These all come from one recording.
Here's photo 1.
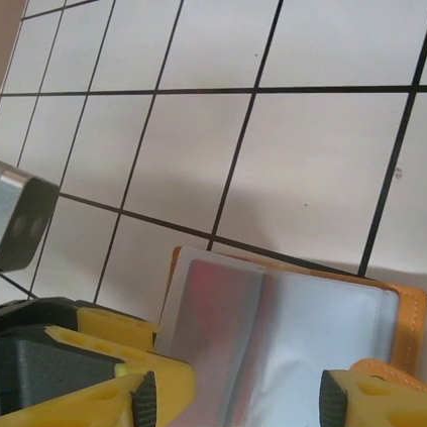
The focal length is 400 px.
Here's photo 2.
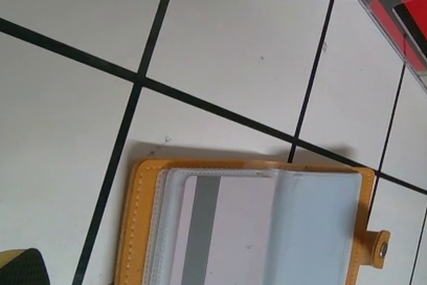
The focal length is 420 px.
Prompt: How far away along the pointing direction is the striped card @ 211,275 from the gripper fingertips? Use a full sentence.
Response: The gripper's remaining advance to be level with the striped card @ 211,275 is 6 cm.

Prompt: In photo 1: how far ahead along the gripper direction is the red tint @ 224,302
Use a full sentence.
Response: Depth-wise, along the approach, the red tint @ 224,302 lies in front of the fingers by 10 cm.

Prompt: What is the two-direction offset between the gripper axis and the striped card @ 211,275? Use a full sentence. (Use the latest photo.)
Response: Aligning the claw with the striped card @ 211,275 in the gripper's own frame takes 1 cm left and 7 cm down.

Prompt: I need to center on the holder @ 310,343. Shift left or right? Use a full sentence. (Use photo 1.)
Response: To center on the holder @ 310,343, the arm must translate right.

